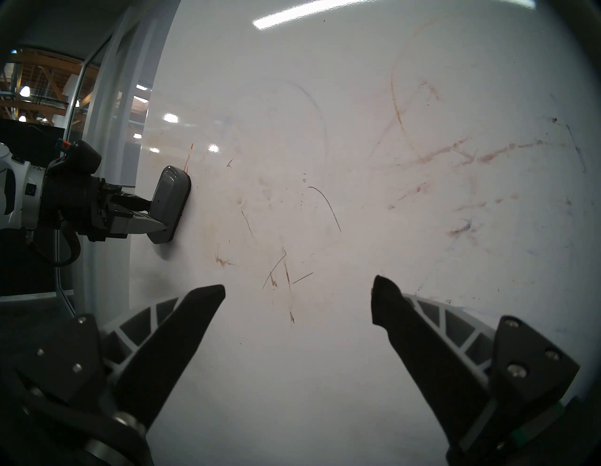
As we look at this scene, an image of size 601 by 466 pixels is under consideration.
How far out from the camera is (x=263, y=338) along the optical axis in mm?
268

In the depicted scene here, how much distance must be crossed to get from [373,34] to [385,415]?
38.2 cm

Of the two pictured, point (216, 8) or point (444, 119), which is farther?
point (216, 8)

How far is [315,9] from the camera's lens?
23.6 centimetres

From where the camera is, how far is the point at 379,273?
20.4 cm

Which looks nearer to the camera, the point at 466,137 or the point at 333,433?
the point at 466,137

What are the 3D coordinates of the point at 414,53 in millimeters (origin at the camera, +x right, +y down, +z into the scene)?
(110, -164, 186)

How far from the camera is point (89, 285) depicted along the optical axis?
1414 millimetres

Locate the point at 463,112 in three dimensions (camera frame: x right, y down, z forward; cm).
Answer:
(14.0, -9.7, 16.9)

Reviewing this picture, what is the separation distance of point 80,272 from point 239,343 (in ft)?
6.04

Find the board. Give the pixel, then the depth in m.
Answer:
(298, 292), 0.246 m

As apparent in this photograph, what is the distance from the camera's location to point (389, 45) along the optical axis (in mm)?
197

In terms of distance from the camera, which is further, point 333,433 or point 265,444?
point 265,444

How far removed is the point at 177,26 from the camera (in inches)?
15.21

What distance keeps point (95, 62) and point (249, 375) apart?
2.32m

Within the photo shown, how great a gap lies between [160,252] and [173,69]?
1.112 feet

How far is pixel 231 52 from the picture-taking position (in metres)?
0.30

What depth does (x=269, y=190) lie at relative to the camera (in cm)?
26.6
